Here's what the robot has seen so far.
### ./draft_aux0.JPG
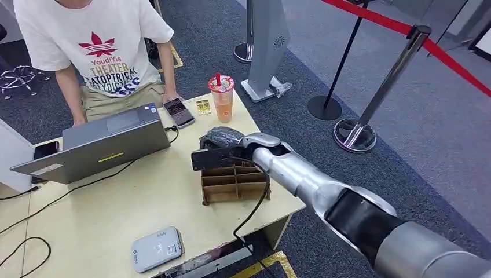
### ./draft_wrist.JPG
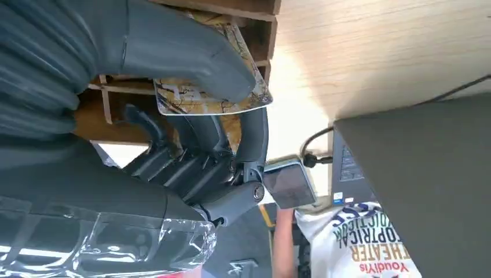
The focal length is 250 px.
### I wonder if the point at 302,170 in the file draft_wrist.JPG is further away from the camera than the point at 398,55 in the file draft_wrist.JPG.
Yep

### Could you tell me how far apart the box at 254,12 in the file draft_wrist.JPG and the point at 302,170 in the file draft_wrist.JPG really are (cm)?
31.5 cm

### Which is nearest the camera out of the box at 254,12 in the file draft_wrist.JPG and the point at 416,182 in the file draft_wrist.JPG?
The box at 254,12 in the file draft_wrist.JPG

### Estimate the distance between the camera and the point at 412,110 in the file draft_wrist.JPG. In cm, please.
32.8 cm

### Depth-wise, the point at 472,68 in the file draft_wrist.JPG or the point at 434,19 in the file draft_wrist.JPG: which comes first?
The point at 434,19 in the file draft_wrist.JPG

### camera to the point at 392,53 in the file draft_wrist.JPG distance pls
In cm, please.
27.6 cm

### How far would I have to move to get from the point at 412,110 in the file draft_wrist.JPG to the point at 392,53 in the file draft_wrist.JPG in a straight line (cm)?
9.5 cm

